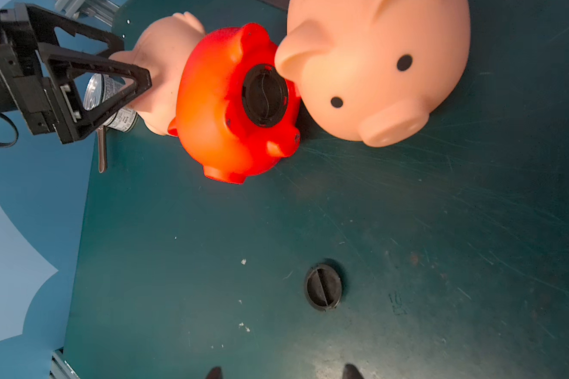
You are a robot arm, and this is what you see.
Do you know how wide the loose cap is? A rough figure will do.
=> approx. 3 centimetres
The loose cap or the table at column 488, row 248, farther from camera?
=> the loose cap
